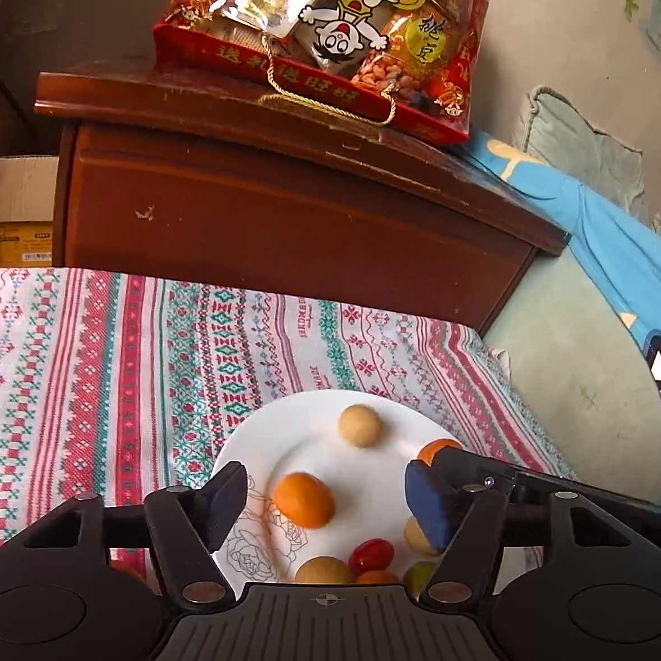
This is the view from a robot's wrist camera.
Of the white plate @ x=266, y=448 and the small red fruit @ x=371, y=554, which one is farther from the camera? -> the white plate
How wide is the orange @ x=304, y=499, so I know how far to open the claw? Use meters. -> 0.035 metres
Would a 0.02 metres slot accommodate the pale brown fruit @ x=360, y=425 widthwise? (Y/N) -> N
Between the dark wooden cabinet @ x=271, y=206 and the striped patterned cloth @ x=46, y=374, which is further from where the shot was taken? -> the dark wooden cabinet
